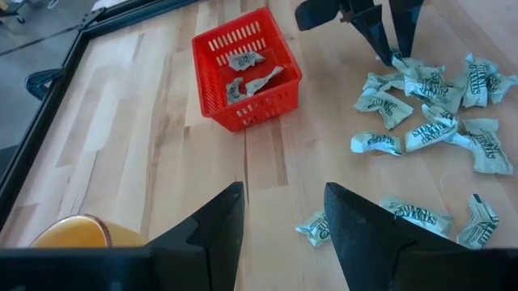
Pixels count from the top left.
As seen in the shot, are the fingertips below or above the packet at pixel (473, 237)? above
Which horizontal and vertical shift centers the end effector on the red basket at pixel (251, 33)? 0.025 meters to the left, 0.082 meters up
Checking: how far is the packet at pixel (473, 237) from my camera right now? 0.192 meters
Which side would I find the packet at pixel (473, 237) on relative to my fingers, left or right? right
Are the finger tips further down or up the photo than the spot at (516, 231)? up
